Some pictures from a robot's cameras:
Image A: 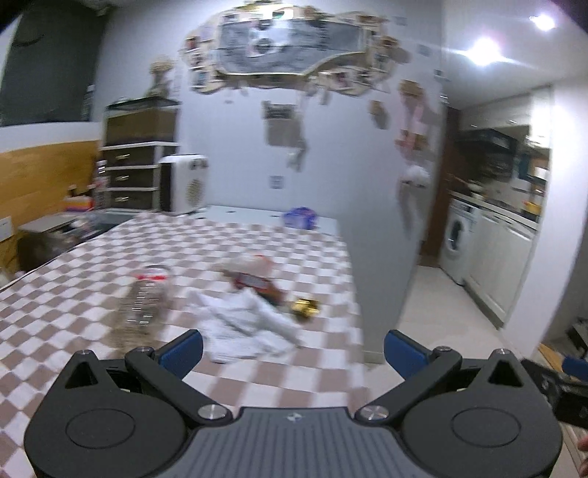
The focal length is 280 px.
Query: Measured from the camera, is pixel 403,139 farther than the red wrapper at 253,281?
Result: Yes
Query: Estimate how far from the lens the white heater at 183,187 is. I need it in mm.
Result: 915 millimeters
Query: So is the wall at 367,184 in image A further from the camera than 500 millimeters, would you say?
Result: Yes
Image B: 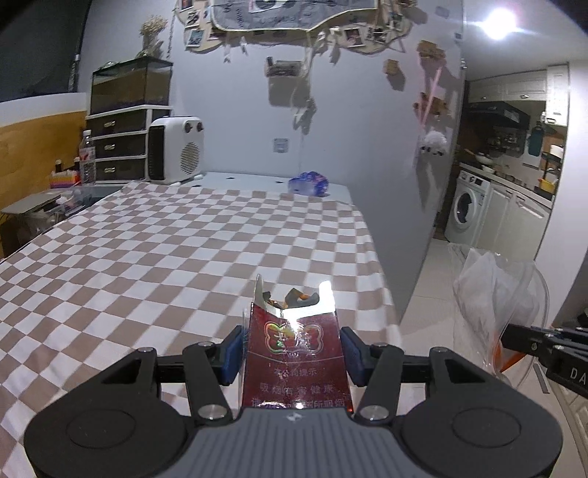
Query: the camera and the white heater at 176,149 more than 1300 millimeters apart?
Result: No
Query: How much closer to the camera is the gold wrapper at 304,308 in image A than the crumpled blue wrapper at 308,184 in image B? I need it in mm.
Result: 341 millimeters
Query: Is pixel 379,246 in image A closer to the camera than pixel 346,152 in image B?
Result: No
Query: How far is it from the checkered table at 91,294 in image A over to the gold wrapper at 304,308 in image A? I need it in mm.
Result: 399 millimeters
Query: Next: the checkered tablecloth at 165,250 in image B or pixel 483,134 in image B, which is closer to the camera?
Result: The checkered tablecloth at 165,250 in image B
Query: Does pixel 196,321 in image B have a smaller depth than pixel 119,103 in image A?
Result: Yes
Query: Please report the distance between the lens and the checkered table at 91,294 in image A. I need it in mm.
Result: 414 millimeters
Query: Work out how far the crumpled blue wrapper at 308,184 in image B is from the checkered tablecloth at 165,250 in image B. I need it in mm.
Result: 479 millimeters
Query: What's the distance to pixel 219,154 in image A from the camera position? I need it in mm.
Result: 1121 millimeters
